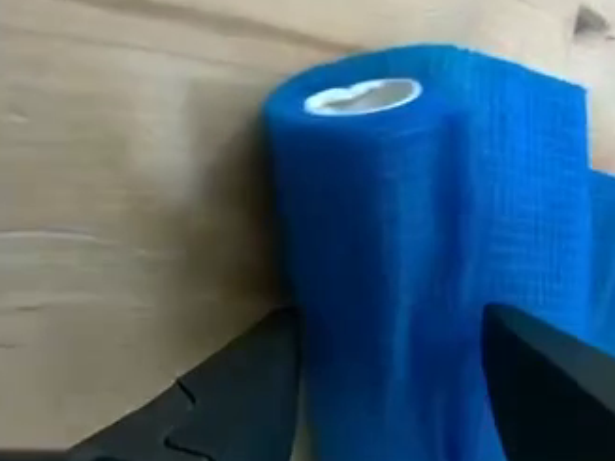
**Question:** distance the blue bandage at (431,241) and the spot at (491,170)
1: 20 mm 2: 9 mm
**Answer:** 1

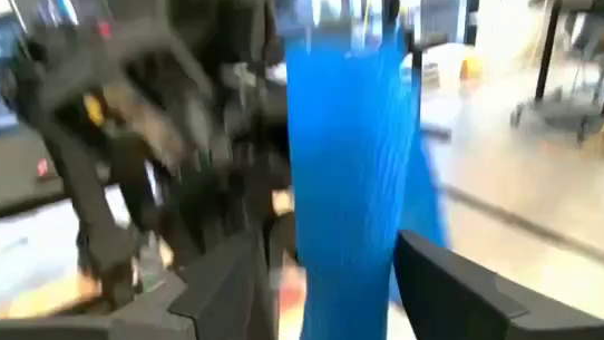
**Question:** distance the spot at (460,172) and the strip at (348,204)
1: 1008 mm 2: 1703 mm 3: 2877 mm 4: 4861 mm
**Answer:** 3

